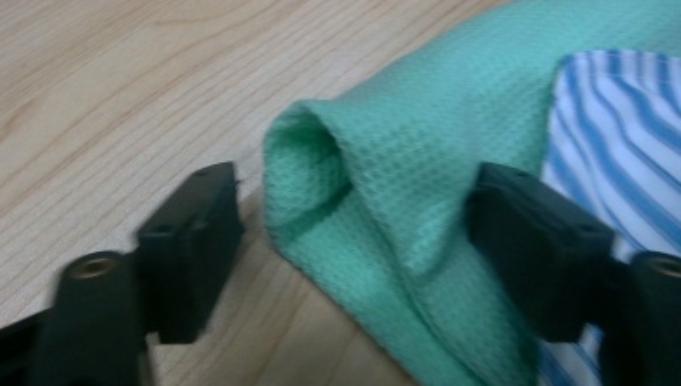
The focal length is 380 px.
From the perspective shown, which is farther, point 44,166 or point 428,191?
point 44,166

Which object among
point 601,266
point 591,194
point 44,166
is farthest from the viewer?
point 44,166

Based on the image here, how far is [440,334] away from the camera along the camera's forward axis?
91mm

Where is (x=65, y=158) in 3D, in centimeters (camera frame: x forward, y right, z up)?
(10.9, -8.1, 1.0)

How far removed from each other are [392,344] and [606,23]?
0.331ft

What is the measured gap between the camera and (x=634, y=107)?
97 mm

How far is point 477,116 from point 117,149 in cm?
10.0

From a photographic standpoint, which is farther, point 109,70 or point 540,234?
point 109,70

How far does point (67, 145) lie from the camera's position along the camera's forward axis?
0.110m

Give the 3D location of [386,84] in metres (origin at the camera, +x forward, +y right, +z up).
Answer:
(0.083, 0.010, 0.023)

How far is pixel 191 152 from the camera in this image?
111 millimetres

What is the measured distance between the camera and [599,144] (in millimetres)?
95

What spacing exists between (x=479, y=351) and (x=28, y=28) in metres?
0.162

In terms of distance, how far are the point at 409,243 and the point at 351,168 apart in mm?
19

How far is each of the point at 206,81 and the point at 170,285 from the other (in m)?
0.074

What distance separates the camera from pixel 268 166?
0.309 feet

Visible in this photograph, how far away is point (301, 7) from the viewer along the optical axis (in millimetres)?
127

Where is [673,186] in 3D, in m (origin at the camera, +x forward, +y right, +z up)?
(0.092, 0.079, 0.002)

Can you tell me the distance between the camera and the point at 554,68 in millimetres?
97

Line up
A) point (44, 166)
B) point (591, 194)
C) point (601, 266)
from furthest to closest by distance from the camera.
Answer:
1. point (44, 166)
2. point (591, 194)
3. point (601, 266)

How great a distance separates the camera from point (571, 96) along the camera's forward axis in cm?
9.6

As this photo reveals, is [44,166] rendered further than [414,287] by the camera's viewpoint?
Yes

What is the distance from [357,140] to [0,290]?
10.3 centimetres
